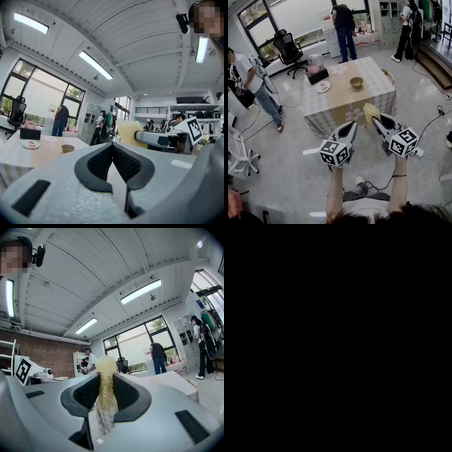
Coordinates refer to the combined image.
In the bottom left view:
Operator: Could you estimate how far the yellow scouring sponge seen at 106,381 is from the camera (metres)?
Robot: 0.10 m
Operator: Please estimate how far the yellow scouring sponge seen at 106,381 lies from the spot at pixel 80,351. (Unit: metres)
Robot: 4.20 m
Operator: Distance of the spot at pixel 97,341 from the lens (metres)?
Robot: 4.21 m
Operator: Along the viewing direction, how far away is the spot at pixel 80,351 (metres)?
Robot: 3.78 m
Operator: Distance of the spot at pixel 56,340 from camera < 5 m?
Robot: Yep
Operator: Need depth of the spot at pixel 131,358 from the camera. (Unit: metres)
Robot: 3.26 m
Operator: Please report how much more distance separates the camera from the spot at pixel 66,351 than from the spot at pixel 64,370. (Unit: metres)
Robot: 0.46 m
